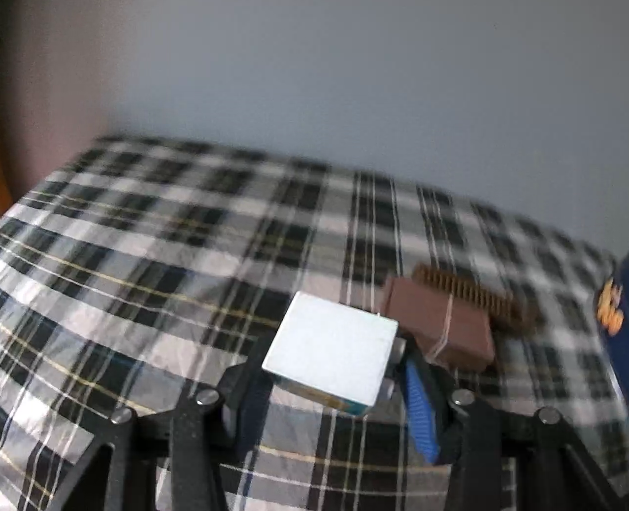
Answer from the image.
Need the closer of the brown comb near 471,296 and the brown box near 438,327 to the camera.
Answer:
the brown box
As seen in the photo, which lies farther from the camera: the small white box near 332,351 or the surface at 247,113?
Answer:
the surface at 247,113
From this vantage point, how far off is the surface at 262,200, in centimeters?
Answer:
25.4 centimeters
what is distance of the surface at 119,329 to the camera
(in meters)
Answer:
0.143 meters
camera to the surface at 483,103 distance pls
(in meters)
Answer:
0.253 meters
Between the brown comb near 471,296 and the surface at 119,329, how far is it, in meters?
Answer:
0.222 meters
